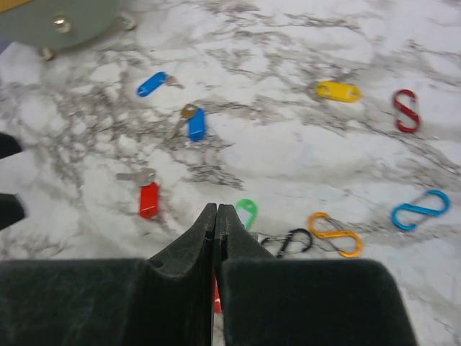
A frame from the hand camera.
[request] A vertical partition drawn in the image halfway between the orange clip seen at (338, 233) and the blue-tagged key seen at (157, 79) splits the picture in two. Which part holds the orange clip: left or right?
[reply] right
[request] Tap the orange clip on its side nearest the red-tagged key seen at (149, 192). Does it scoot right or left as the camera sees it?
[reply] right
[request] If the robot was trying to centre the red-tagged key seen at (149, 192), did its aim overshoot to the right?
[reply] yes
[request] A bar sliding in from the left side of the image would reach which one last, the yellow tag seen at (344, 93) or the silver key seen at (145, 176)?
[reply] the yellow tag
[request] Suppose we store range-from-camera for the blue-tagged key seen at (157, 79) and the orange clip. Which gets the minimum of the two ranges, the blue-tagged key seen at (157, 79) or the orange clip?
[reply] the orange clip
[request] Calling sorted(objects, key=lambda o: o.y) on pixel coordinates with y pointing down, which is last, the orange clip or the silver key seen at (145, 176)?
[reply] the orange clip
